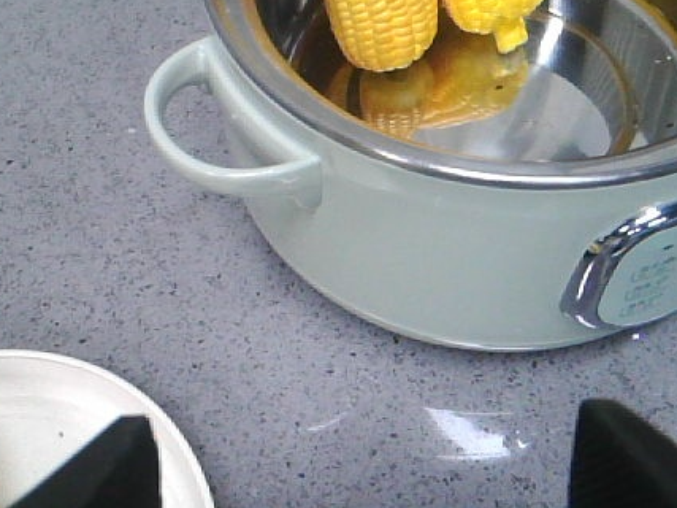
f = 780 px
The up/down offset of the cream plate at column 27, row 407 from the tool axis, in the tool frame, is 10.6cm down.
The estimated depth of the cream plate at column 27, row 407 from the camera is 33.1cm.
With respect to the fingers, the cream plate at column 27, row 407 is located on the left.
